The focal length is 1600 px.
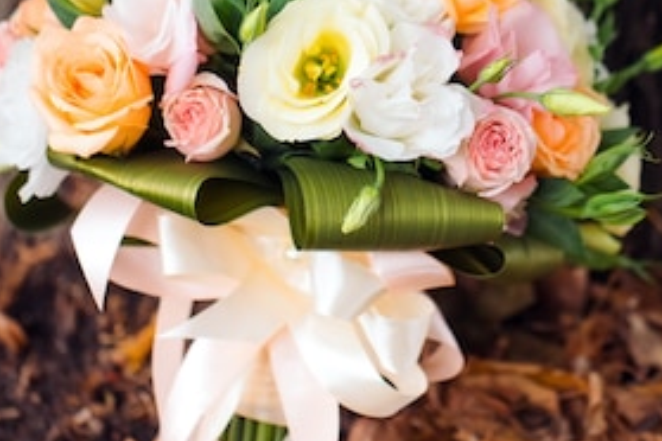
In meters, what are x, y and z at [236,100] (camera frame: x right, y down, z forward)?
(-0.11, -0.14, 1.92)

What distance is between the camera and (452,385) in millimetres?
2424

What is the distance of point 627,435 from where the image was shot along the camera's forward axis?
7.61 feet

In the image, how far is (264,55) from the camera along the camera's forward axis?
187cm

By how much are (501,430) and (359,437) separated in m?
0.21

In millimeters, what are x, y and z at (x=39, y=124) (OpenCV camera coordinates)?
(-353, -116, 1966)

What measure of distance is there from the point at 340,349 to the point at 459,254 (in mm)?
196

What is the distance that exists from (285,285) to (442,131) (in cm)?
34

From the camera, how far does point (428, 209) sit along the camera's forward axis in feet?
6.23

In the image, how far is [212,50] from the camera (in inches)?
76.4

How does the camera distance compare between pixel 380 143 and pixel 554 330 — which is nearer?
pixel 380 143

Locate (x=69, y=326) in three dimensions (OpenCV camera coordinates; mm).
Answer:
(-423, 172, 2626)

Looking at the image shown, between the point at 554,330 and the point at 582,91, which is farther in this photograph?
the point at 554,330

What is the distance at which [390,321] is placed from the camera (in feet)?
6.61

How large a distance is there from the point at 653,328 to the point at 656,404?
0.22m

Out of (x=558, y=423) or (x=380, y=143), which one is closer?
(x=380, y=143)

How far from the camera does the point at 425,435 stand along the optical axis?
2.34m

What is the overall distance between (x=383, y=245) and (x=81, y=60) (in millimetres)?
416

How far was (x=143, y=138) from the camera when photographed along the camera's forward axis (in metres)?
2.01

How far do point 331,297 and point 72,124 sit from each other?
1.22 feet

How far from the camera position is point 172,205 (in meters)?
1.90
